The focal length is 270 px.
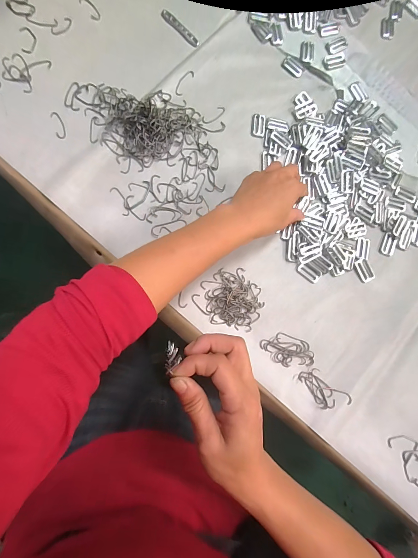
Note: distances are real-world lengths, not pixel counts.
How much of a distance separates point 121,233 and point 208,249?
14.8cm

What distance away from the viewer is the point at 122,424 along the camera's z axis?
0.353 meters

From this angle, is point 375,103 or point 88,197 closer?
point 88,197

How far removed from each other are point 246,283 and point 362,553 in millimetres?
274

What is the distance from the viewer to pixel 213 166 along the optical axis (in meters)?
0.378

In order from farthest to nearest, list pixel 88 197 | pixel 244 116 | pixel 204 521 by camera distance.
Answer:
pixel 244 116
pixel 88 197
pixel 204 521

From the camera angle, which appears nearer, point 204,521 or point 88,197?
point 204,521

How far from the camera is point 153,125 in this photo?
1.173 ft

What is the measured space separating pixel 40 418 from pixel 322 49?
0.571 m

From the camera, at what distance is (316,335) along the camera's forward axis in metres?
0.376

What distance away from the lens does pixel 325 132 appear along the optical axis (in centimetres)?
39.0

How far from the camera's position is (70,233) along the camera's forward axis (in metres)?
0.354

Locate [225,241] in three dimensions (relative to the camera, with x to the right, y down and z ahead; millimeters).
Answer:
(16, -36, 267)

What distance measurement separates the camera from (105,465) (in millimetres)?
307

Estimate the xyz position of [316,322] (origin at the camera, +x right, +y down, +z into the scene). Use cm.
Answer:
(15.0, 6.0, 37.9)

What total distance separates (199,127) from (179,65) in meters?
0.095

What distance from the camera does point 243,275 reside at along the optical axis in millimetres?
368

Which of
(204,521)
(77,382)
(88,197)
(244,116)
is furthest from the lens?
(244,116)

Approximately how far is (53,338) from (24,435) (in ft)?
0.193

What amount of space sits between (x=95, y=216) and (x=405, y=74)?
0.525m

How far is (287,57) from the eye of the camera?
1.347 ft

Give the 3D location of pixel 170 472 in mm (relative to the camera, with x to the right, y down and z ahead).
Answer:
(-43, 218, 307)

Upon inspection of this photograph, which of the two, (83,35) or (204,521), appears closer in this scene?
(204,521)
